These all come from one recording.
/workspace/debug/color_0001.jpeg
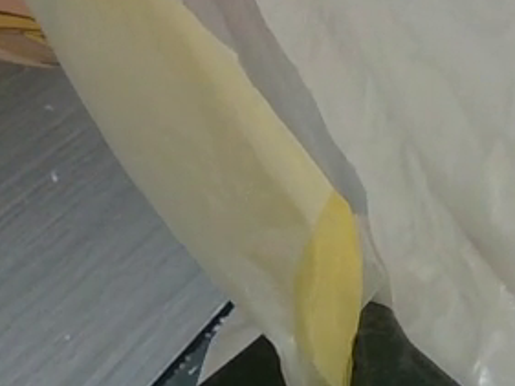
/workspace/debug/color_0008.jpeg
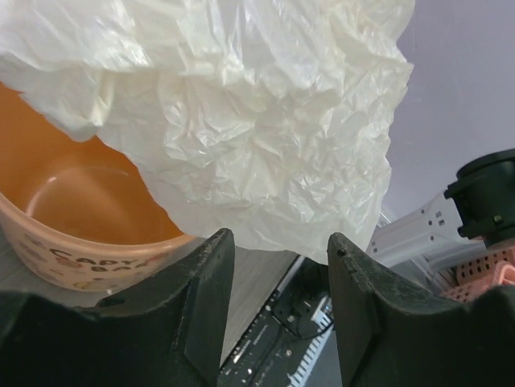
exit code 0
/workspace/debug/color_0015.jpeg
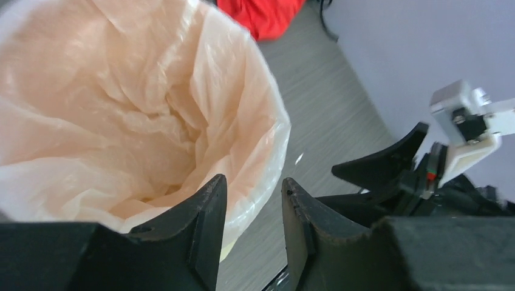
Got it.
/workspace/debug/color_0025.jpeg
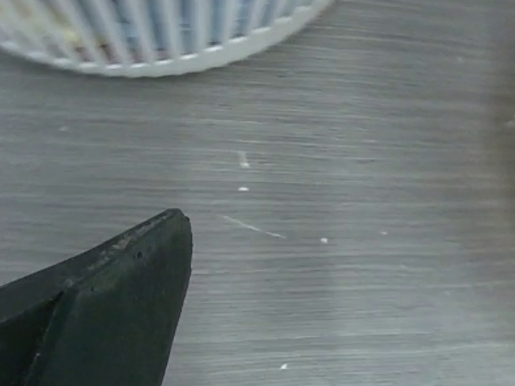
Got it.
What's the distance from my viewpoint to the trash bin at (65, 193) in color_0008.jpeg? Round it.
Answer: 53 cm.
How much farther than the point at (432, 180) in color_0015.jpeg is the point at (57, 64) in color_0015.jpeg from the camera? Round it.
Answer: 6 cm.
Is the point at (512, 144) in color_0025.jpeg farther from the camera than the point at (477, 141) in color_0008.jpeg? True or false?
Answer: False.
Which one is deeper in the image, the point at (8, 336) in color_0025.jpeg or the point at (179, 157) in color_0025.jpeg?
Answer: The point at (179, 157) in color_0025.jpeg.
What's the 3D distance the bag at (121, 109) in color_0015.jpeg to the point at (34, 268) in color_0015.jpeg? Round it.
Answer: 40 cm.
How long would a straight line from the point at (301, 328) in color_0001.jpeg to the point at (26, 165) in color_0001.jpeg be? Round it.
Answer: 30 cm.
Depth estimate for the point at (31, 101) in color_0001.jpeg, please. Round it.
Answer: 38 cm.
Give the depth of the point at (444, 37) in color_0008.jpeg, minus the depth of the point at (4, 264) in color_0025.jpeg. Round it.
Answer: 24 cm.
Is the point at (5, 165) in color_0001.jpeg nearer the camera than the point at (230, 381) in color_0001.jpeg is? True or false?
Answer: False.
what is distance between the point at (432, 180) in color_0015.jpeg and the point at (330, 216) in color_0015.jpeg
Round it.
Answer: 17 cm.
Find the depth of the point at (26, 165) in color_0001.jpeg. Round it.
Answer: 38 cm.
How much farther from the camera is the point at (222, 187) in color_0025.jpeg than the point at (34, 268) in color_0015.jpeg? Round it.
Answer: 31 cm.
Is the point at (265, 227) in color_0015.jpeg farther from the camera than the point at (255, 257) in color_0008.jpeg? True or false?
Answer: False.
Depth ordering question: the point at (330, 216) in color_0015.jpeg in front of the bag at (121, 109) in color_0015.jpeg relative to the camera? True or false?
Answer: True.
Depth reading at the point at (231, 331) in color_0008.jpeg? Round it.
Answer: 55 cm.
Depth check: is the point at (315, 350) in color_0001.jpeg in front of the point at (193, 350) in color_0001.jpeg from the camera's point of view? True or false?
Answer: True.
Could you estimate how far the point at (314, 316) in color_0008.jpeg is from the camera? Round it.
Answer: 62 cm.
